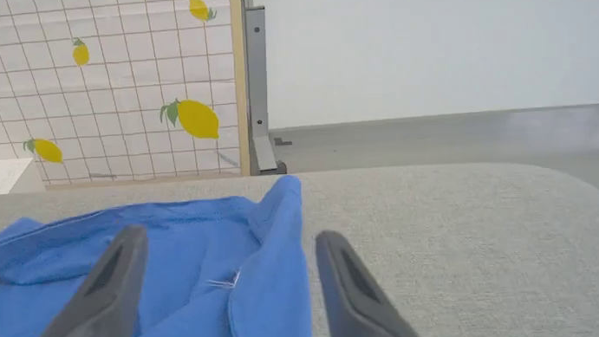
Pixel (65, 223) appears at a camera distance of 0.280 m.
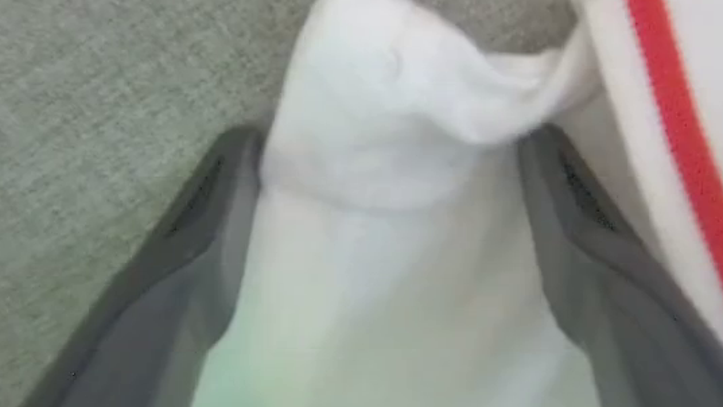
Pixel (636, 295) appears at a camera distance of 0.076 m.
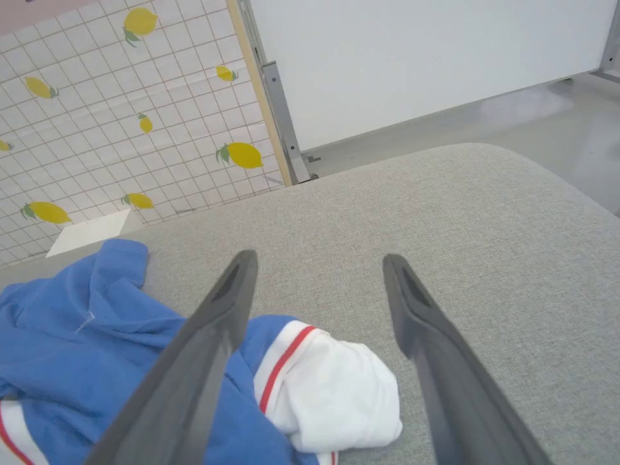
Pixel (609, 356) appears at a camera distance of 0.206 m.
